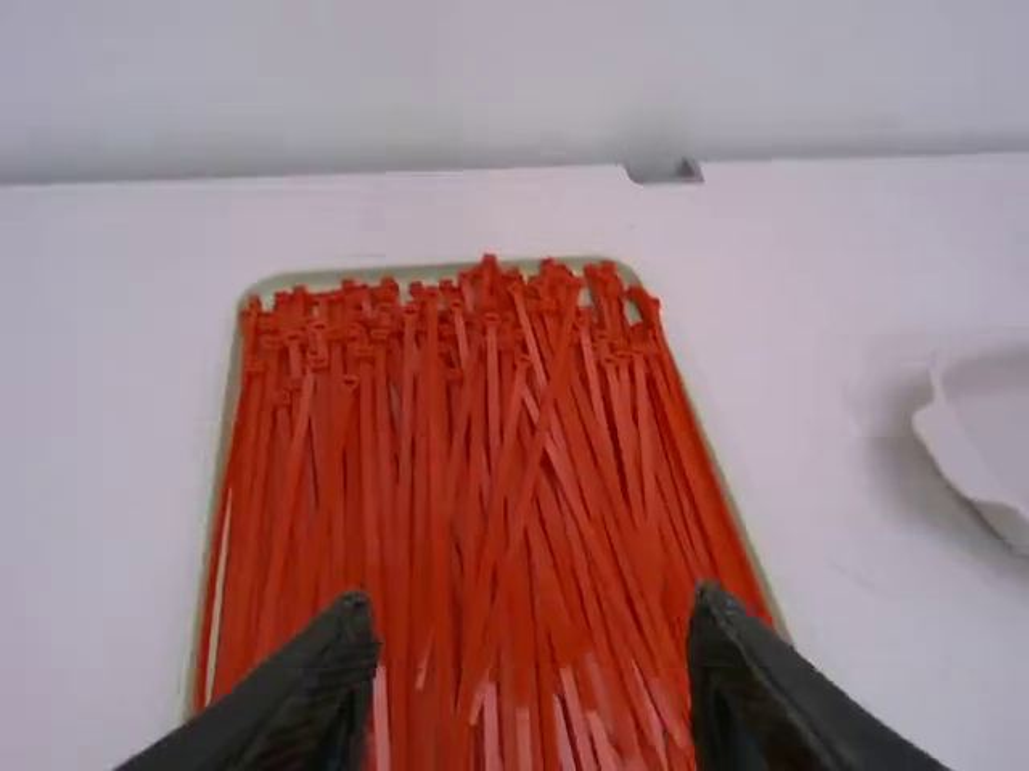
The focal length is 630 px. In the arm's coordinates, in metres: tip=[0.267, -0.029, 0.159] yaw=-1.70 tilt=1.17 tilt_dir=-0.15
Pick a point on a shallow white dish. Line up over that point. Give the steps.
Shallow white dish: at (949, 424)
Where the gripper would land: below the image
Gap right in the image ~ 0.235 m
Gap up in the image ~ 0.170 m
Image right, in the arm's axes = (cos(yaw), sin(yaw)) = (cos(-1.70), sin(-1.70)) = (-0.129, -0.992)
Image up, in the arm's axes = (-sin(yaw), cos(yaw)) = (0.992, -0.129)
Move = gap right * image right + gap up * image up = 0.235 * (-0.129, -0.992) + 0.170 * (0.992, -0.129) = (0.138, -0.255) m
New position = tip + move = (0.267, -0.029) + (0.138, -0.255) = (0.405, -0.284) m
Distance to move = sqrt(0.138**2 + (-0.255)**2) = 0.290 m
Lined up to begin with (within 0.02 m)? 0.290 >= 0.02, so no
